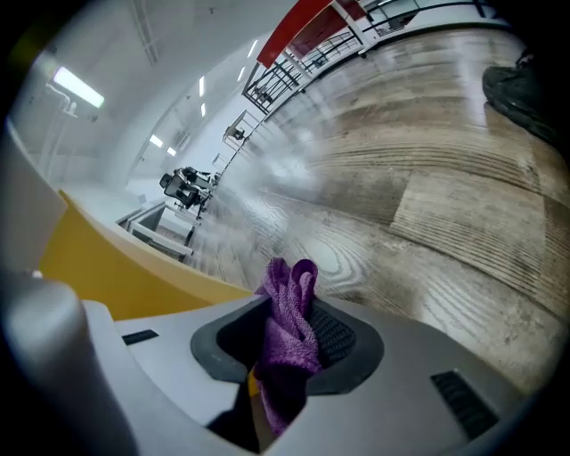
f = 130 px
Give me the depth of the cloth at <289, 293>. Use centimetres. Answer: It's roughly 9.6 cm from the lens.
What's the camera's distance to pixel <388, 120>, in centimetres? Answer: Depth: 17.8 cm.
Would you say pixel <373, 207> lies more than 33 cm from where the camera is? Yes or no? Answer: no
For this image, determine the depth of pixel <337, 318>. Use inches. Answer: Its depth is about 2.6 in.
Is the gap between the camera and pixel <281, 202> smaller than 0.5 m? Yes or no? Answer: yes
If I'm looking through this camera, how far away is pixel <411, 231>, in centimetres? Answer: Roughly 10.6 cm from the viewpoint.
